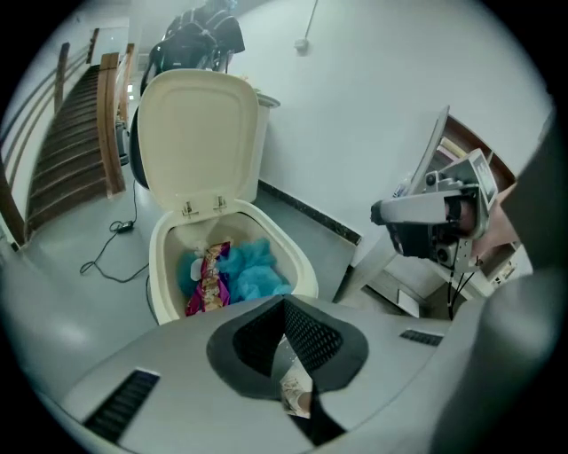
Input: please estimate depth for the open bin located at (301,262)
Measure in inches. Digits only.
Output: 7.6
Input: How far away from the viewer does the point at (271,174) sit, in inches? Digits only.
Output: 48.4
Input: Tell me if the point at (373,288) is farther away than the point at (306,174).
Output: No.
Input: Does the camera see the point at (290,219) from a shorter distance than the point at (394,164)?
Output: No.
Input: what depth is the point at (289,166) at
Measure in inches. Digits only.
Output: 42.7
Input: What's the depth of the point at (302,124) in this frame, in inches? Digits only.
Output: 34.3
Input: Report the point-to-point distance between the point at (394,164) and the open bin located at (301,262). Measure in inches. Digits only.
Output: 35.2
